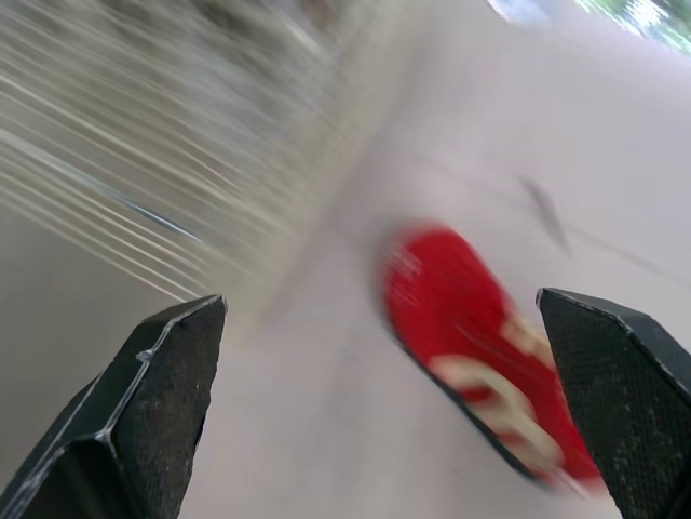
Operator: Give me the range from the camera to the spot at pixel <612, 457>.
(1) 4.8 inches (2) 2.9 inches (3) 1.7 inches (4) 1.0 inches
Robot: 2
Operator: Report the point-to-point distance between the spot at pixel <186, 372> and the spot at pixel <624, 390>.
(1) 0.9 inches (2) 0.5 inches (3) 3.0 inches (4) 1.6 inches
Robot: 3
Operator: How far is the spot at pixel <356, 496> beyond the spot at pixel <186, 372> as seen from the camera?
(1) 2.5 inches (2) 1.3 inches (3) 9.6 inches (4) 4.9 inches
Robot: 4
Operator: How far back from the lens is the spot at pixel <329, 313>?
(1) 9.8 inches (2) 6.2 inches
Robot: 1
Operator: Please tell me whether the spot at pixel <598, 257> or the spot at pixel <624, 390> is farther from the camera.
(1) the spot at pixel <598, 257> (2) the spot at pixel <624, 390>
Robot: 1
